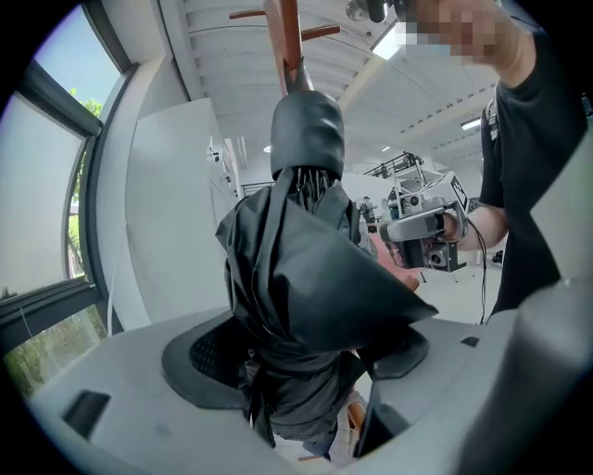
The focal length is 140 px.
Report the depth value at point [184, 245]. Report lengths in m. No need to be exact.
Approx. 0.40 m.

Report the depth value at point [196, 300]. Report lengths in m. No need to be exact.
Approx. 0.41 m.

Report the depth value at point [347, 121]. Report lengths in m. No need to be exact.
Approx. 1.96 m.

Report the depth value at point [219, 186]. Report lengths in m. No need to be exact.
Approx. 0.60 m.

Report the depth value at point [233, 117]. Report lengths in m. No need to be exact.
Approx. 1.54 m.

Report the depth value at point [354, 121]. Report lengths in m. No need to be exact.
Approx. 1.94 m.

